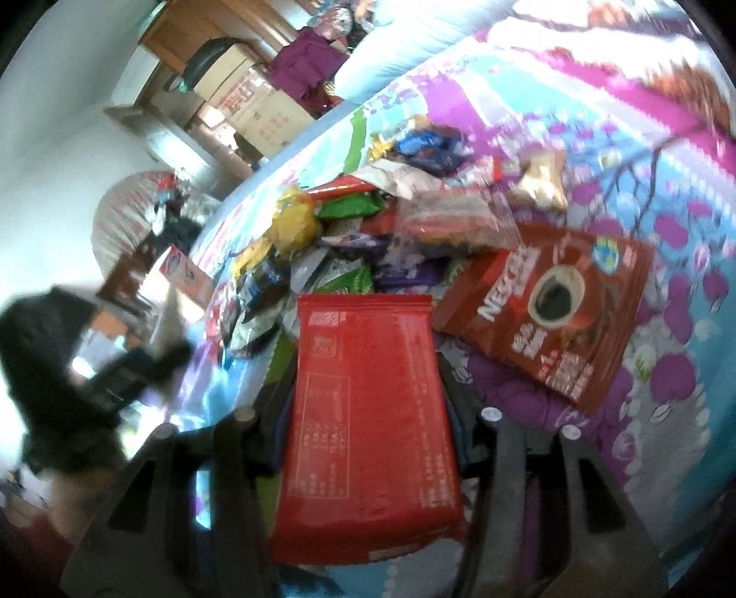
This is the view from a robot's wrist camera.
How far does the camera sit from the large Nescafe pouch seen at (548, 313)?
11.0 cm
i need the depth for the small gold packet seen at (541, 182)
14.5 cm
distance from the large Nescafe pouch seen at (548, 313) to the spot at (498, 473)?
8.4 cm
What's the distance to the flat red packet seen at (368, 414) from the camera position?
8.2 cm
